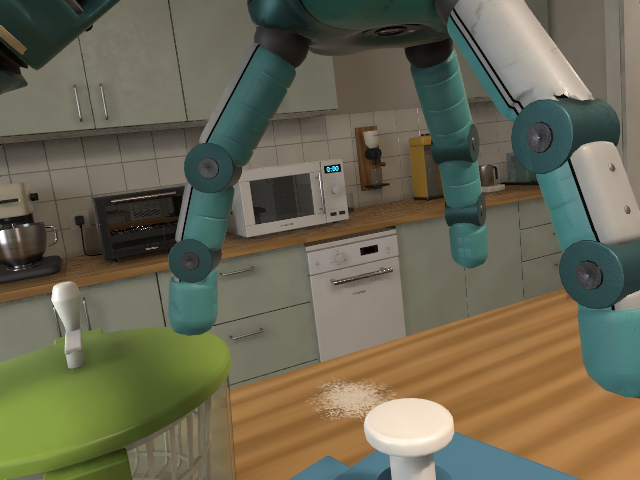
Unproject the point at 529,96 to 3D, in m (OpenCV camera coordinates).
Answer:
(0.052, -0.036, 0.130)

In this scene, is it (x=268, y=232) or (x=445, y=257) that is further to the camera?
(x=445, y=257)

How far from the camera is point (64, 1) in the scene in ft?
0.698

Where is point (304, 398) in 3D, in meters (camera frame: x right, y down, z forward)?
(-0.021, 0.211, 0.690)

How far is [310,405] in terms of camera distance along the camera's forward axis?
668 millimetres

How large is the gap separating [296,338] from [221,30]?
1343mm

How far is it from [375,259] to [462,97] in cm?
207.7

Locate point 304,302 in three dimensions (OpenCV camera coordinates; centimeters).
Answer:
(-6.5, 26.3, 218.1)

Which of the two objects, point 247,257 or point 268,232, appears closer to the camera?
point 247,257

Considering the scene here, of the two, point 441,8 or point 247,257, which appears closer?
point 441,8

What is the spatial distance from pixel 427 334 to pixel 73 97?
1.739 meters

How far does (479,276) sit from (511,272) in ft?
0.697

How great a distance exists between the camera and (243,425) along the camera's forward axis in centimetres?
63.8

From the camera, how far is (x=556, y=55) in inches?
5.15

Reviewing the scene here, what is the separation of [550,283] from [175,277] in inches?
114.80

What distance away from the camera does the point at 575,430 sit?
0.543m

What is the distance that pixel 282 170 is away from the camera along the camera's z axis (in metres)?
2.207

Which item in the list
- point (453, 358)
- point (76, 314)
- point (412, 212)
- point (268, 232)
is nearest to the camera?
point (76, 314)

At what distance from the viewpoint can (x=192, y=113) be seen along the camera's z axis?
7.169 feet

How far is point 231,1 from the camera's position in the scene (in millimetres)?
2210

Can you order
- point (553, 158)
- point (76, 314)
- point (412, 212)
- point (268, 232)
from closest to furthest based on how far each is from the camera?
1. point (553, 158)
2. point (76, 314)
3. point (268, 232)
4. point (412, 212)

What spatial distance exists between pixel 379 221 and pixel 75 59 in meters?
1.371

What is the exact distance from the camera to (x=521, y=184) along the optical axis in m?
3.019
